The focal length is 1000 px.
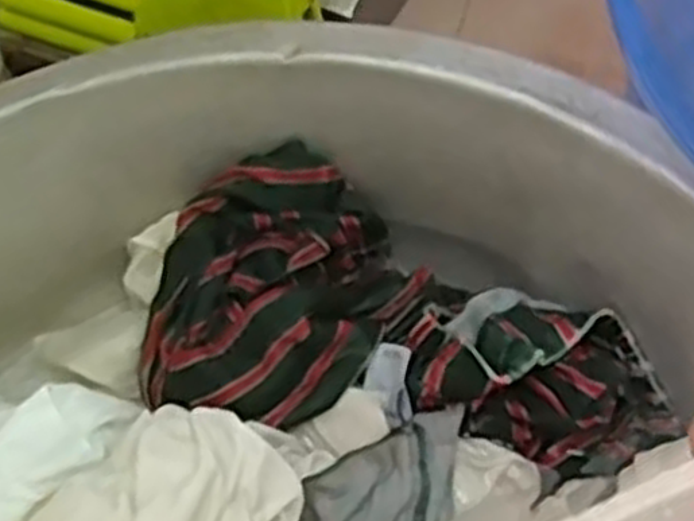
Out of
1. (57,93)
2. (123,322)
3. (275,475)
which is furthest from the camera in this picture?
(123,322)

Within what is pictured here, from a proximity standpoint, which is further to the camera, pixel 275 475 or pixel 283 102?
pixel 283 102

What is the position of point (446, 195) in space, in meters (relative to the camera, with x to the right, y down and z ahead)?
(0.059, -0.039, 0.593)

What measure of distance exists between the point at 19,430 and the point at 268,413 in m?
0.13

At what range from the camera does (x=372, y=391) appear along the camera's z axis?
562 millimetres

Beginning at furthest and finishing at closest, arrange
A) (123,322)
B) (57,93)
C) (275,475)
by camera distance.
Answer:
(123,322) > (57,93) > (275,475)

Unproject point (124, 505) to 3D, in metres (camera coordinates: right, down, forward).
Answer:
(-0.105, 0.116, 0.480)

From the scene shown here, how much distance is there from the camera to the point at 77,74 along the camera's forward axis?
0.55 meters

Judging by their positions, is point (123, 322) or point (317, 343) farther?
point (123, 322)

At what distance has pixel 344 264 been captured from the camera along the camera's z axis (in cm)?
59.1

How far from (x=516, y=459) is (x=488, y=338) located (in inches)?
2.68

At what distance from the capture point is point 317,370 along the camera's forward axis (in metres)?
0.55

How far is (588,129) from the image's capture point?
0.51m

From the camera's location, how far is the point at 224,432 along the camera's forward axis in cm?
50.0

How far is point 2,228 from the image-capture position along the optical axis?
0.59 meters

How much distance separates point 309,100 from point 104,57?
4.57 inches

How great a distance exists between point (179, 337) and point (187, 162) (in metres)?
0.11

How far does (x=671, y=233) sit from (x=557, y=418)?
0.367 ft

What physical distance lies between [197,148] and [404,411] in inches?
7.74

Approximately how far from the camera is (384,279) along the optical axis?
601 millimetres

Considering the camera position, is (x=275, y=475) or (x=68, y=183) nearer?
(x=275, y=475)

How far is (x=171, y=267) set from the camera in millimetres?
583

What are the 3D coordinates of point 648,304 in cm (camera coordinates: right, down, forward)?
(16.5, 2.4, 54.3)
